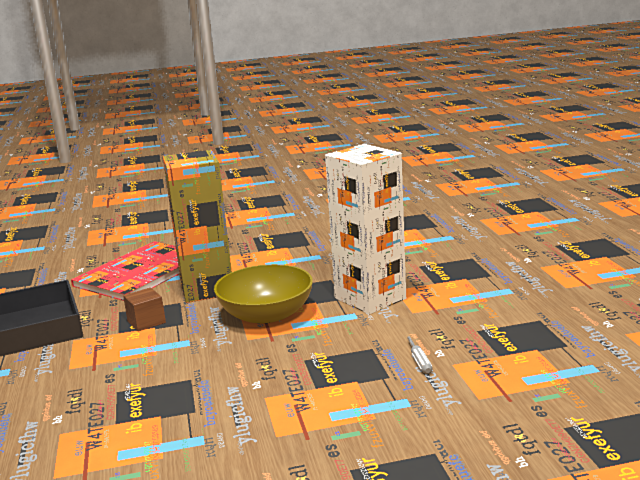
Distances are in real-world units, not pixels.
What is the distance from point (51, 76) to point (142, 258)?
80.8 cm

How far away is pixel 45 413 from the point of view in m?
0.919

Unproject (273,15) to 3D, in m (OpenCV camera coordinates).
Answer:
(-0.196, -0.945, 3.401)

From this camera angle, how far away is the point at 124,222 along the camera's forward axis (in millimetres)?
1532

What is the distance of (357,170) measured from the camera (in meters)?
1.031

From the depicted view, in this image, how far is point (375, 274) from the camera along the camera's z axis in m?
1.085

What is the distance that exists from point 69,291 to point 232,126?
1.153m

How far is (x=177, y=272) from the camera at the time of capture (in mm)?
1274

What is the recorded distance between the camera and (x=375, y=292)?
1094 millimetres

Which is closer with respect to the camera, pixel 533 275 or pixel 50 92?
pixel 533 275

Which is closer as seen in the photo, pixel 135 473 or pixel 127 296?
pixel 135 473

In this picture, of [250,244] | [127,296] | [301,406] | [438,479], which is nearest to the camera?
[438,479]

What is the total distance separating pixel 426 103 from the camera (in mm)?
2353

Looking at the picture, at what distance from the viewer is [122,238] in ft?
4.755

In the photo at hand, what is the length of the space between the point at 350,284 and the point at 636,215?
1.891 ft

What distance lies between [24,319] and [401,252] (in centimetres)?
54.3

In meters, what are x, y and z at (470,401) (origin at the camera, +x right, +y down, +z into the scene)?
(0.165, 0.177, 0.883)
